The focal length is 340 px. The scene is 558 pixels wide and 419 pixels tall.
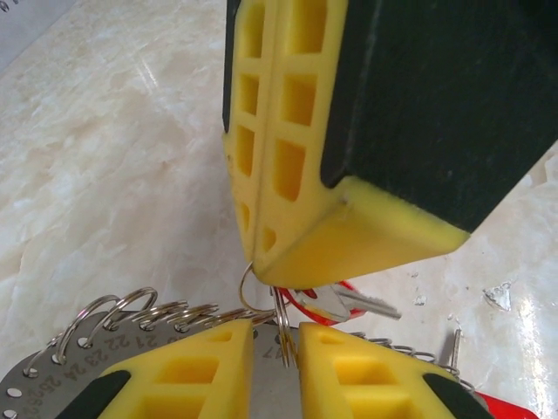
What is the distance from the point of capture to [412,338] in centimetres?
18.9

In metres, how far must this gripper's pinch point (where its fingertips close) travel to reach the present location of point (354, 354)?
0.028

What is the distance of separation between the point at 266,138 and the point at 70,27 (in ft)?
2.055

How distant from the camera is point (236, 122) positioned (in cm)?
7.7

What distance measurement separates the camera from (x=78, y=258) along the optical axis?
26.6 cm

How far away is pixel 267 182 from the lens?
65mm

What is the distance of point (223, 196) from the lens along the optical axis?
0.274 meters

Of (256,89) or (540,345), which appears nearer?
(256,89)

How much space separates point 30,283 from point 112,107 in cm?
20.7

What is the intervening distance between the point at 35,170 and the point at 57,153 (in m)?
0.027

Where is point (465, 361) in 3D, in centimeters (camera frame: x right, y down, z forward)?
(10.1, 7.8, 17.8)

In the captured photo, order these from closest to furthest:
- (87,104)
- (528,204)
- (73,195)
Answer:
1. (528,204)
2. (73,195)
3. (87,104)

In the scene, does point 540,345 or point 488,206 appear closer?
point 488,206

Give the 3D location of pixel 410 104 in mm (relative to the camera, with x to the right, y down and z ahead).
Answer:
(18, -14, 45)

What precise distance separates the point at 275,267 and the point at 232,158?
0.096 feet

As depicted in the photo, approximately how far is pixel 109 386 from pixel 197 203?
221 mm

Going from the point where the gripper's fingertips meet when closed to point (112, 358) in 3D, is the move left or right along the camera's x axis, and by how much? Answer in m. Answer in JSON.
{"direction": "left", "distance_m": 0.062}

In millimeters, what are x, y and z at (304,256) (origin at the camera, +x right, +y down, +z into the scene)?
(6, 8, 62)

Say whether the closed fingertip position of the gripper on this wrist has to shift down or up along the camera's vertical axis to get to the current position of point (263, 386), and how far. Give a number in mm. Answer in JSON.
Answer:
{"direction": "down", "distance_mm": 62}

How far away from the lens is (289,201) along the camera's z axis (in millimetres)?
59

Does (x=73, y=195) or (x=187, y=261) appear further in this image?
(x=73, y=195)

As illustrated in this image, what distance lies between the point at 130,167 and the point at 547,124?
31.4 cm

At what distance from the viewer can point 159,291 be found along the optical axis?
237mm

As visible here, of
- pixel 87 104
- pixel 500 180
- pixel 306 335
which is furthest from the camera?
pixel 87 104

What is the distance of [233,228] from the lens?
0.254 m

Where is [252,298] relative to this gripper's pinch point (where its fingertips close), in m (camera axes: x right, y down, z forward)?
(-0.014, 0.021, 0.127)

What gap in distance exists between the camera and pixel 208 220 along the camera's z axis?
263 mm
